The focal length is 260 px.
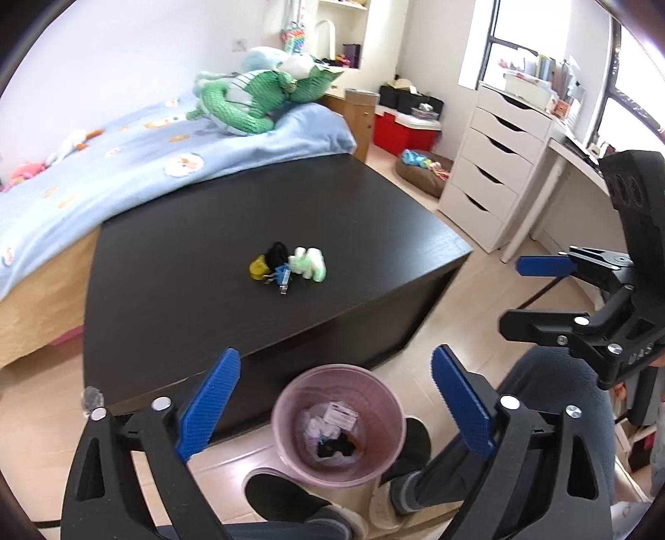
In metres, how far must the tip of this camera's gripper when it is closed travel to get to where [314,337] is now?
0.15

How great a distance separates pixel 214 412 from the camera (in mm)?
84

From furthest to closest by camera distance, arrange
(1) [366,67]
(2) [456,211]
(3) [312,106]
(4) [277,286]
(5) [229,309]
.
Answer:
(1) [366,67] > (2) [456,211] > (3) [312,106] > (4) [277,286] > (5) [229,309]

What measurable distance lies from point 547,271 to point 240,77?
704mm

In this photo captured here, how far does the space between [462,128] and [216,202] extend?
1670mm

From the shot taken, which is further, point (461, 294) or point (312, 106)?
point (461, 294)

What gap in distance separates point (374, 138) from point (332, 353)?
170.4 centimetres

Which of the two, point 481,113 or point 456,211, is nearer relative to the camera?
point 481,113

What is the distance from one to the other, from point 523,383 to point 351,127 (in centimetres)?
61.8

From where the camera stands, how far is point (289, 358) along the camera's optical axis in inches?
13.31

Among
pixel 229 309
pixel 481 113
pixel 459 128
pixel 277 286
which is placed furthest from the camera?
pixel 459 128

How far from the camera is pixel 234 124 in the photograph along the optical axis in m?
0.46

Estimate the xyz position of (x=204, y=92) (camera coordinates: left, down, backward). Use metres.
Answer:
(0.311, -0.451, -0.424)

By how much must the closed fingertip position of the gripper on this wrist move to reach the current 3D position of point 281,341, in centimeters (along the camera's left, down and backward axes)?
(5.4, 2.5, -11.7)

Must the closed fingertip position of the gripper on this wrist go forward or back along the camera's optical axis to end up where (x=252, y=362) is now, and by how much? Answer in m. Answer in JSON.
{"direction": "forward", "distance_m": 0.115}

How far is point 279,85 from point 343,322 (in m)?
0.58

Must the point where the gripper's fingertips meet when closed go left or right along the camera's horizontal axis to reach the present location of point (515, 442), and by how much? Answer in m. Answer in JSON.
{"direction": "right", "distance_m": 0.051}

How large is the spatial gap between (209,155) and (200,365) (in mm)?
422

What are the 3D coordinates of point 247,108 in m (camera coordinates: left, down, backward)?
(0.209, -0.410, -0.480)

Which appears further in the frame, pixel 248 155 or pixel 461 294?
pixel 461 294

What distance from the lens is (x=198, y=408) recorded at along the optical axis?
0.241 feet

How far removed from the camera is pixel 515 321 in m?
0.11

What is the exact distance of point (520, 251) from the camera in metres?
1.07

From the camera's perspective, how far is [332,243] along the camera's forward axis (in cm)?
34.9

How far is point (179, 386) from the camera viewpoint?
203 millimetres

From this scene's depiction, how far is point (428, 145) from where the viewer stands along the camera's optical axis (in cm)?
152.6

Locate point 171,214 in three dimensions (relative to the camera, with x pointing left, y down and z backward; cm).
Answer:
(28.2, -11.5, -36.4)
